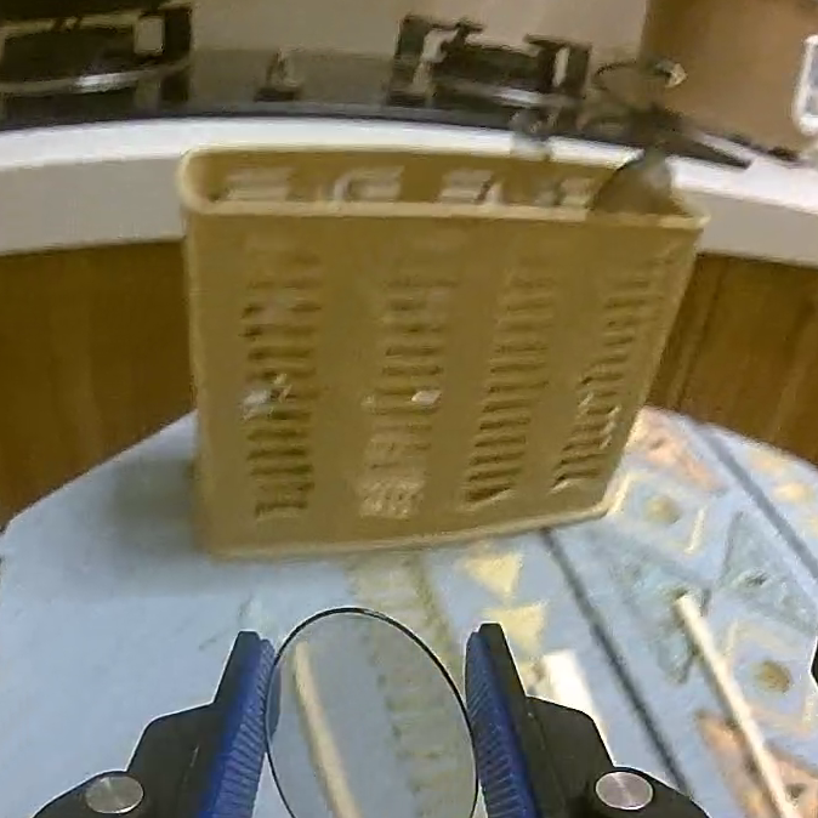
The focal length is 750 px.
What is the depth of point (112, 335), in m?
0.428
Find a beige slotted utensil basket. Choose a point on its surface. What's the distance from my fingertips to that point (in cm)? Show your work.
Where the fingertips would meet: at (372, 663), depth ≈ 13.1 cm
Beige slotted utensil basket: at (424, 341), depth ≈ 24.7 cm
Ahead = object depth - fingertip depth = 24.7 - 13.1 = 11.6 cm
Right of the fingertips ≈ 1.7 cm
Down from the fingertips ≈ -7.7 cm
Distance = √(ahead² + right² + down²) = √(11.6² + 1.7² + (-7.7)²) = 14.0 cm
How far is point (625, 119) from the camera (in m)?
0.648
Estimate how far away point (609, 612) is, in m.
0.289
